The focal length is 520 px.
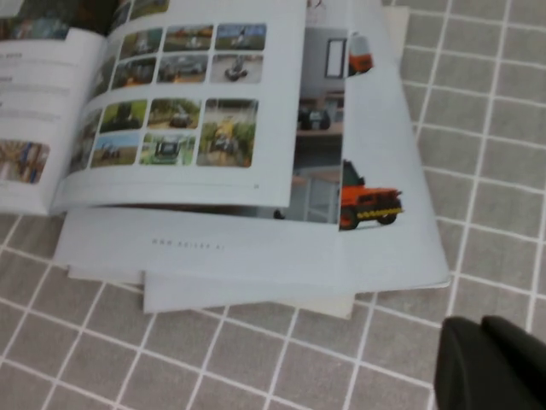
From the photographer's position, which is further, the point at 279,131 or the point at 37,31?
the point at 37,31

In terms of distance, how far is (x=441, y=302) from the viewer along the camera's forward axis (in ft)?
1.132

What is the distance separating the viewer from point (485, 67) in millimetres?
420

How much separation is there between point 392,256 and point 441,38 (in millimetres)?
205

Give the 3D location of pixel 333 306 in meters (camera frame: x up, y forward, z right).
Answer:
(-0.061, 0.349, 0.042)

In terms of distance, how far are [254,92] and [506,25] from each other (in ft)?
0.739

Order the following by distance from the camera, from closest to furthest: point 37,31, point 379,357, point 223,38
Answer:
point 379,357, point 223,38, point 37,31

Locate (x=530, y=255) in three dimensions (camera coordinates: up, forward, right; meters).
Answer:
(-0.026, 0.350, 0.173)

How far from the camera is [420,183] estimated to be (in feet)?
1.230

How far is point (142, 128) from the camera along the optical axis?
0.389 metres

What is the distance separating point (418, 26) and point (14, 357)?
1.353ft

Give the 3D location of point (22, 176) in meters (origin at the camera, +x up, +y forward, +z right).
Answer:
(0.032, 0.421, -0.201)

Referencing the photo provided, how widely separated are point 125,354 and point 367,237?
0.613 feet

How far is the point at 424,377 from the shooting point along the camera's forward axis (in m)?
0.328

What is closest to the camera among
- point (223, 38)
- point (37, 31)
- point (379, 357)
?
point (379, 357)

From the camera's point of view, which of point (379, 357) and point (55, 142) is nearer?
point (379, 357)

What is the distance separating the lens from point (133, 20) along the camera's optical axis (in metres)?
0.450

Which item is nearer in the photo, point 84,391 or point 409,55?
point 84,391

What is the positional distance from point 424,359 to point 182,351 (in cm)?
16.0

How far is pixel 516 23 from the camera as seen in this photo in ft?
1.426

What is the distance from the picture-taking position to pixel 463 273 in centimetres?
35.1

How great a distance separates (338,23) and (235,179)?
7.48 inches

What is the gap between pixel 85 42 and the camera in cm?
47.6
